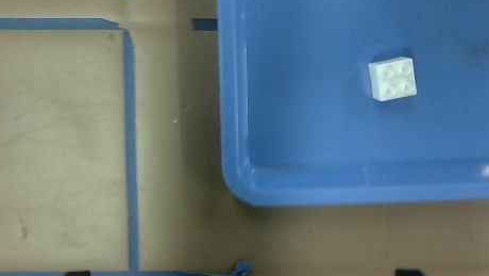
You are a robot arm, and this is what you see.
The width across the block at pixel 391,76 works out to 1.4 inches.
Measured from the camera, the block at pixel 391,76 is 16.8 inches away.
